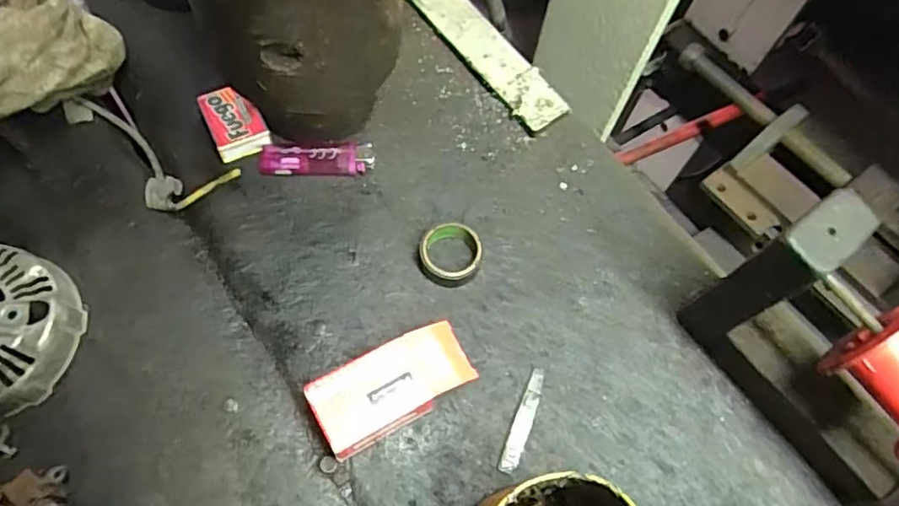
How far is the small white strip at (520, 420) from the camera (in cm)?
36.3
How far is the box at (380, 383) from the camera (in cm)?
34.7
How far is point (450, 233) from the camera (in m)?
0.389
